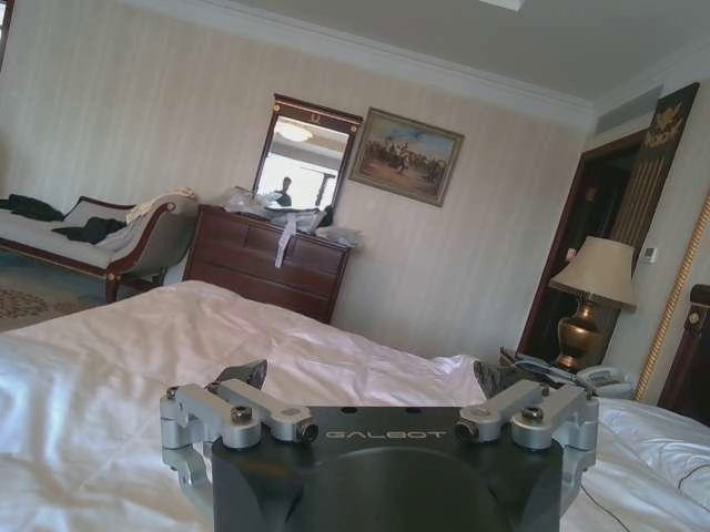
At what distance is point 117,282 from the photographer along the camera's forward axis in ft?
9.98

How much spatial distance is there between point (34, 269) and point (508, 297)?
12.679ft

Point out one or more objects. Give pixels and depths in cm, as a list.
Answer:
- sofa (85,251): 302.0 cm

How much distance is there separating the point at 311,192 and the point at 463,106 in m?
1.43

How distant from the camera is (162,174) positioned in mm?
3709

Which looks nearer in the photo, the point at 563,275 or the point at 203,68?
the point at 563,275

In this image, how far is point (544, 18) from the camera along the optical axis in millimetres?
2559

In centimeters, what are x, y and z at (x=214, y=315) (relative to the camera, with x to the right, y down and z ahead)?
(-44.7, 15.3, 144.1)

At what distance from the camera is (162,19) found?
3.60 meters

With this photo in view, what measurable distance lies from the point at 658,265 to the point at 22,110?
485.5cm

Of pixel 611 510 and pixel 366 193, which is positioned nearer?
pixel 611 510

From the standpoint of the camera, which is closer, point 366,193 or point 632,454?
point 632,454

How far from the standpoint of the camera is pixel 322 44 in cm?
355.9

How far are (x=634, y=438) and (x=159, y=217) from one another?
2.88 m

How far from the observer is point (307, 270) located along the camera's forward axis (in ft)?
10.60

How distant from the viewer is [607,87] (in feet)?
10.36

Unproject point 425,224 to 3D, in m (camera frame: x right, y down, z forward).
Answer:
(0.635, -0.377, 3.646)

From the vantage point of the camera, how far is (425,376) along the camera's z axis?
1.51 metres
